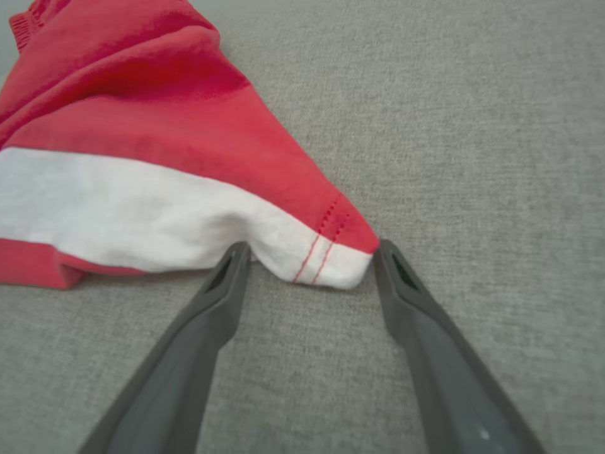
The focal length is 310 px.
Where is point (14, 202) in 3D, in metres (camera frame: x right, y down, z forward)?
(-0.120, -0.010, 0.125)

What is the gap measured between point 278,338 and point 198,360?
3.0 cm

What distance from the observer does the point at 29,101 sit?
14.7 centimetres

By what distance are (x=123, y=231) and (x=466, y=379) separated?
4.26 inches

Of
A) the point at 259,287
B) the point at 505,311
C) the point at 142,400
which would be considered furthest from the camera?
the point at 259,287

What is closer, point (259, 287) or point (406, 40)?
point (259, 287)

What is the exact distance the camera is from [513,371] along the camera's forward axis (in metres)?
0.076

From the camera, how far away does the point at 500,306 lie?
0.274ft

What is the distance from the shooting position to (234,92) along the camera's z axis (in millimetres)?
161

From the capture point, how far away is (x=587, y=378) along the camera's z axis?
71mm

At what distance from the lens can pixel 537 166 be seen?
10.1cm

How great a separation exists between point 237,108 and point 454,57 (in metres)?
0.102

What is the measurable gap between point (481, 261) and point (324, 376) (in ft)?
0.182

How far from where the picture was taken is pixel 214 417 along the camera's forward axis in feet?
0.289

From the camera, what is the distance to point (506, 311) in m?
0.082

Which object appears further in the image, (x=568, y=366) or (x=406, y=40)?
(x=406, y=40)

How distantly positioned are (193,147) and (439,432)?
0.104 metres

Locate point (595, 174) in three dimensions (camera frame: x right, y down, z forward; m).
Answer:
(0.091, -0.016, 0.095)

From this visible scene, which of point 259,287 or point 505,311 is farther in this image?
point 259,287

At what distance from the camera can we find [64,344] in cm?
11.4

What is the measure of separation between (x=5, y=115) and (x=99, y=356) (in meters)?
0.137

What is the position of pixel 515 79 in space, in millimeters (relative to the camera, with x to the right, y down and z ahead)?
(86, -60, 124)

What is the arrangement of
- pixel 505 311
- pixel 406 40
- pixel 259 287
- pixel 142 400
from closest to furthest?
1. pixel 142 400
2. pixel 505 311
3. pixel 259 287
4. pixel 406 40
